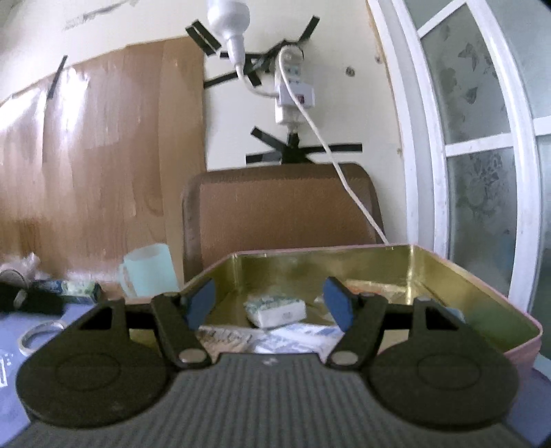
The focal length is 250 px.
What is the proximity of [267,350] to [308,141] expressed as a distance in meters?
0.382

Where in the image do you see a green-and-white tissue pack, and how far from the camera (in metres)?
(276, 310), 0.267 metres

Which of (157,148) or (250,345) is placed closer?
(250,345)

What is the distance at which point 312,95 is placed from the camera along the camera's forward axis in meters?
0.408

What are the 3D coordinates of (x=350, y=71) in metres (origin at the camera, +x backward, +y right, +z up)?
(-0.466, 0.178, 0.321)

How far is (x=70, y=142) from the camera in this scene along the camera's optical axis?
0.414 m

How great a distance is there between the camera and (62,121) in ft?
1.334

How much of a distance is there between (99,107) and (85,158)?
111 millimetres

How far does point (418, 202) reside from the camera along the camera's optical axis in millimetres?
460

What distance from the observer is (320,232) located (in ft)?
1.448

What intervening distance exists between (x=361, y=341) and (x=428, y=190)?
1.661ft

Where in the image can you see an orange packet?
(372,288)

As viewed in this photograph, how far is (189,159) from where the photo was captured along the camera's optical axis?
17.49 inches

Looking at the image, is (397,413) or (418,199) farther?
(418,199)

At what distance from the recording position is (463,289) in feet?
0.667

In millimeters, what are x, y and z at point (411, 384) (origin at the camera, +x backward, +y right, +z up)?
(-42, 32, -36)

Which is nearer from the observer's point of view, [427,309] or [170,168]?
[427,309]

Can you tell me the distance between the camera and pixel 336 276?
385 mm

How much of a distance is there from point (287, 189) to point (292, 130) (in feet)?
0.384
